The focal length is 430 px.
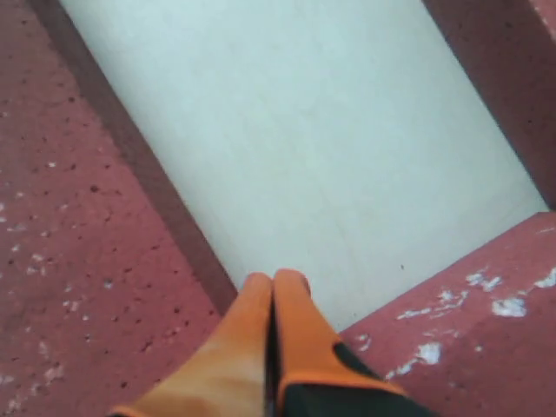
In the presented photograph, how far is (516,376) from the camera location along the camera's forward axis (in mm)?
119

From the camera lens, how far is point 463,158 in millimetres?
171

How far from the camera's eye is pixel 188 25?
0.170 metres

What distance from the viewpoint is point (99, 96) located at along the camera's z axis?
0.143 m

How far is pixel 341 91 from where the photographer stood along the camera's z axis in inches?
6.75

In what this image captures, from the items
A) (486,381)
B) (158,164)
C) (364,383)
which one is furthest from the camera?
(158,164)

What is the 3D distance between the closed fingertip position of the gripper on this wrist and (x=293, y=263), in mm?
48

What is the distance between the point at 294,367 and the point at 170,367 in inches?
2.46

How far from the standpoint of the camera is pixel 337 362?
7.4 cm

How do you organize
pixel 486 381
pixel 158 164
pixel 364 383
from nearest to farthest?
pixel 364 383 < pixel 486 381 < pixel 158 164

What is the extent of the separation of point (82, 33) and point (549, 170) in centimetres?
18.5

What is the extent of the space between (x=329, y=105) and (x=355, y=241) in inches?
2.15

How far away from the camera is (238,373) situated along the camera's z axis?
7.0 cm

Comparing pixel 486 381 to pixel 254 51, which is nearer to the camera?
pixel 486 381

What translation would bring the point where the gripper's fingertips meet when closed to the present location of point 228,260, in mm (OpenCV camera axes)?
(-18, -4, 46)

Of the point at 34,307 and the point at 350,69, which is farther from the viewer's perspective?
the point at 350,69

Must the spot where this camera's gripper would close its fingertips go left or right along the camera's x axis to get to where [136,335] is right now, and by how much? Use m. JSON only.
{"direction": "left", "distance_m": 0.039}

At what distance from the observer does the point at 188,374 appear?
0.227 feet

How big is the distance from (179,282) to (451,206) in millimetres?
109

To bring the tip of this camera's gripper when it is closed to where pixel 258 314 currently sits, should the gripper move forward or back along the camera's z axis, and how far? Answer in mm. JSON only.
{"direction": "back", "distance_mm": 30}

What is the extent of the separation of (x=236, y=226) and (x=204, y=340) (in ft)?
0.177

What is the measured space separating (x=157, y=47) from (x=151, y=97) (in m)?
0.020

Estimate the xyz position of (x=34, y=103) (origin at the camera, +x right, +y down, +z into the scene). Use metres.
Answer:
(-0.070, -0.025, 0.125)

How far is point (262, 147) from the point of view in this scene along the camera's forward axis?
16.9 cm

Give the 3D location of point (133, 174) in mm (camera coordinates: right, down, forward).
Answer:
(-42, -4, 124)

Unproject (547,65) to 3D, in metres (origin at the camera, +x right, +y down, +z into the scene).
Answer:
(0.084, -0.038, 0.134)
